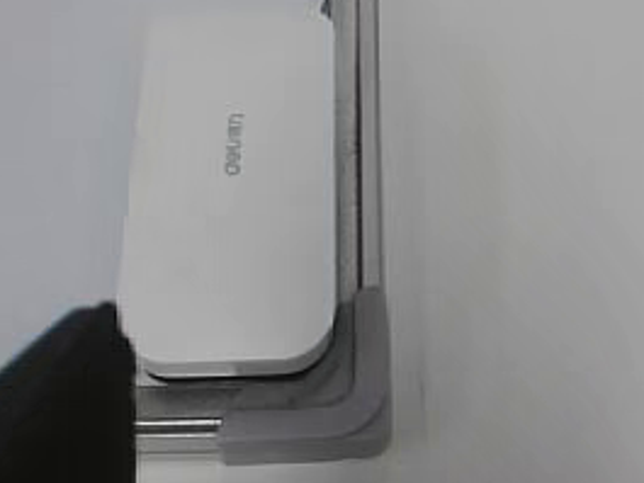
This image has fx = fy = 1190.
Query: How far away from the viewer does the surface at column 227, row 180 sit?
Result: about 14.0 inches
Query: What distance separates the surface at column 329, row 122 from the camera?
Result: about 14.5 inches
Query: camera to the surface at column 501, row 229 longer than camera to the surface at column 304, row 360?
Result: yep
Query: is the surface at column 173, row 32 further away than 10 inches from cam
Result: yep
